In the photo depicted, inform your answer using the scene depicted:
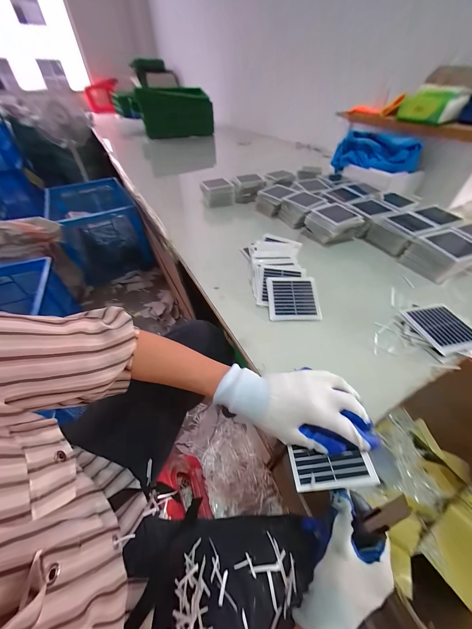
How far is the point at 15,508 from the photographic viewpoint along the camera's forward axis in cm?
16.9

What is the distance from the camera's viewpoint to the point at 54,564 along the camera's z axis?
0.174 metres

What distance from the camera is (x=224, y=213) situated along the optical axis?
798 millimetres

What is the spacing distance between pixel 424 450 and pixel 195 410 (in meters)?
0.876

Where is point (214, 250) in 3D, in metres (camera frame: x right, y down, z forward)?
(-0.097, -0.285, 0.968)

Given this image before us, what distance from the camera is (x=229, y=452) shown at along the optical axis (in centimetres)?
88.9

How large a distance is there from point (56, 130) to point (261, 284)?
2.526m

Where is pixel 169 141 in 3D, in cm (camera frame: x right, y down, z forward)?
(-56.1, -146.3, 183.1)

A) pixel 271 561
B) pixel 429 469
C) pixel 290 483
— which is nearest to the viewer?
pixel 271 561

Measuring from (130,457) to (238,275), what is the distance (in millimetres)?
788

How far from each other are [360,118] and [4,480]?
1250 mm

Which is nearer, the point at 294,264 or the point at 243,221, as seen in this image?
the point at 294,264

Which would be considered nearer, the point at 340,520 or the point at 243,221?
the point at 340,520

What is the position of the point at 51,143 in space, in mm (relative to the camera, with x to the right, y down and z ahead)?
(-1619, -1499, 1897)

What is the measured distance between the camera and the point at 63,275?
130.2cm

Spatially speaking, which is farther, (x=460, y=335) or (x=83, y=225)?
(x=83, y=225)

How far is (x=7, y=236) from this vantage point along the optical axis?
1069mm

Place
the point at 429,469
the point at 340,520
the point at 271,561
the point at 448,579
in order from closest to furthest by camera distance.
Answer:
1. the point at 340,520
2. the point at 271,561
3. the point at 448,579
4. the point at 429,469

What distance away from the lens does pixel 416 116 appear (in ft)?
2.121

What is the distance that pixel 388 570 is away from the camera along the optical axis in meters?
0.223

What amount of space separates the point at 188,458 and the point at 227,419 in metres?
0.231

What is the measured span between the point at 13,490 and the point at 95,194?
2.285 metres

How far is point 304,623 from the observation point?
0.207 metres
